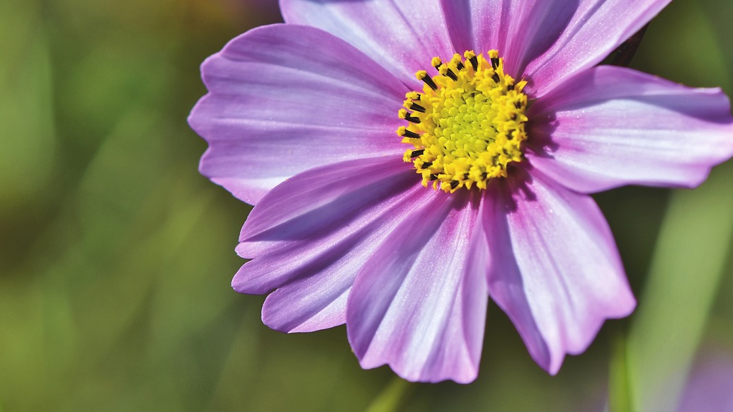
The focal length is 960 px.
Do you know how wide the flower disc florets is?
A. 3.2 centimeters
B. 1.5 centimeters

B

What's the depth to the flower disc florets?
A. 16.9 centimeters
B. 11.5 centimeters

B

